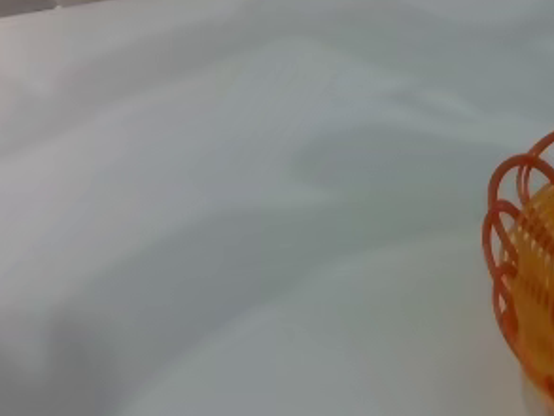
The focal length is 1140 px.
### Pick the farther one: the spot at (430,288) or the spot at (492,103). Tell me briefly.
The spot at (492,103) is further away.

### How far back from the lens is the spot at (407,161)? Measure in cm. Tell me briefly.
The spot at (407,161) sits about 50.9 cm away.

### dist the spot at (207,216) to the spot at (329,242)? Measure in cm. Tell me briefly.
Roughly 6.1 cm in a straight line.

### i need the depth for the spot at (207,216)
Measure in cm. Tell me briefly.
Depth: 49.1 cm.

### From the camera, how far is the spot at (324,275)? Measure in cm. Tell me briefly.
The spot at (324,275) sits about 44.0 cm away.

